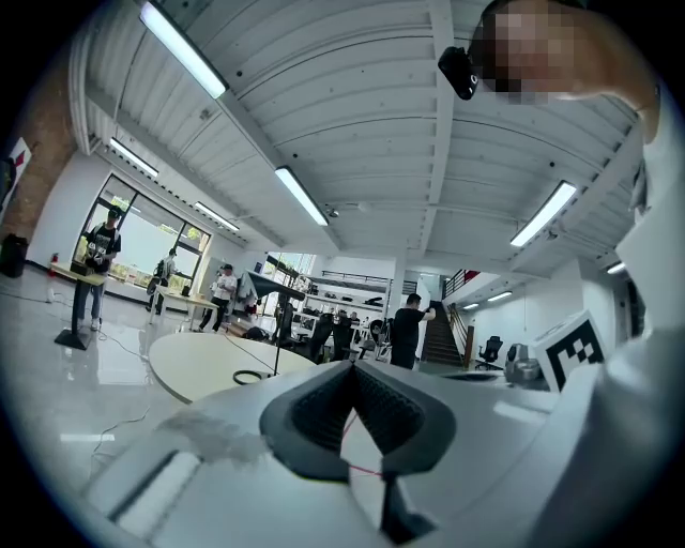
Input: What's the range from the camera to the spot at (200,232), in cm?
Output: Approximately 325.7 cm.
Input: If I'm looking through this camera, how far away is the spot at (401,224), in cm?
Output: That's 230.1 cm.
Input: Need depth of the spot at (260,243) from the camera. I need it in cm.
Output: Roughly 397.9 cm.
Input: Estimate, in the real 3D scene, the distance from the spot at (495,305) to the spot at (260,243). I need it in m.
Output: I get 6.563 m.
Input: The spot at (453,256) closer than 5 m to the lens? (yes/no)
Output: Yes.
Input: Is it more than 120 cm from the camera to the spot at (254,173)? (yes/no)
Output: Yes.
